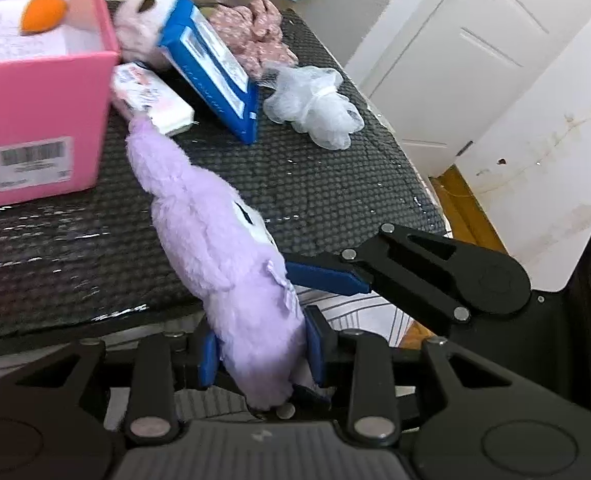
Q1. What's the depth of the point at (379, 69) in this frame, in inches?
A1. 35.8 in

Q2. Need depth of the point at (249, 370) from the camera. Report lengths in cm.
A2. 11.4 cm

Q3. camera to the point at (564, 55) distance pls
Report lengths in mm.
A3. 1125 mm

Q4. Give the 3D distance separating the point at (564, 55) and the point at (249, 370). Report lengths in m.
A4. 1.695 m

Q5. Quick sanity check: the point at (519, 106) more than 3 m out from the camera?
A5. no

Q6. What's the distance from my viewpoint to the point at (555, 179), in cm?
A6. 130.2 cm

